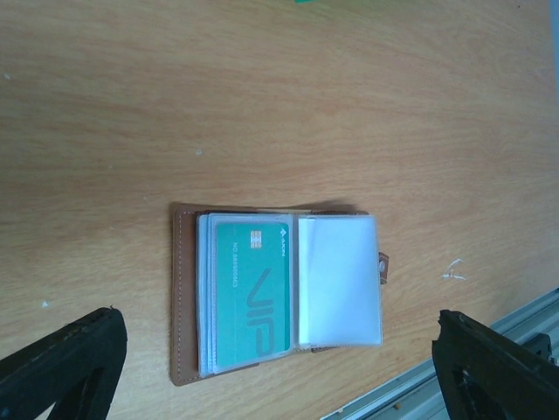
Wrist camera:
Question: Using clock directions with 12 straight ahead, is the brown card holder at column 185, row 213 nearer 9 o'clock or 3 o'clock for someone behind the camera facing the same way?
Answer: 9 o'clock.

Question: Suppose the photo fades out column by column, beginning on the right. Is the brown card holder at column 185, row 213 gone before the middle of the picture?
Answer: No.

